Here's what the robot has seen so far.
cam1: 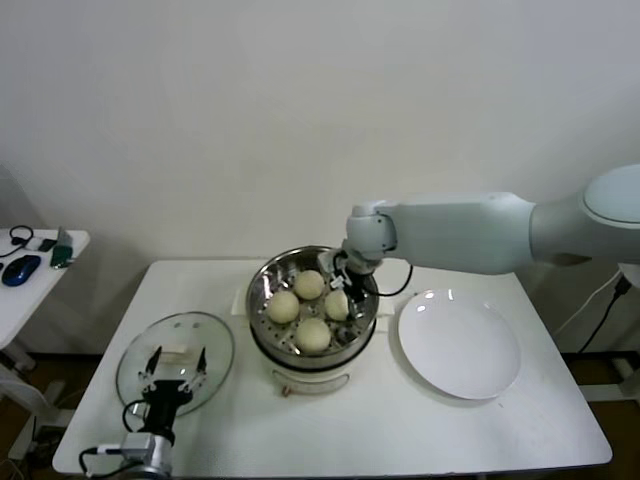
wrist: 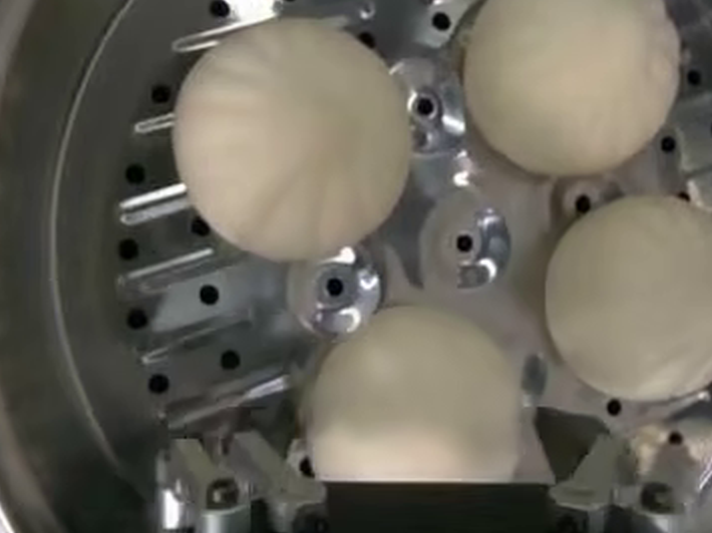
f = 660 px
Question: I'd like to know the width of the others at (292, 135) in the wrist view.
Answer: Around 6.9 centimeters, I'd say.

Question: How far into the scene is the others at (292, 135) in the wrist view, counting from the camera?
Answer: 18.0 centimeters from the camera.

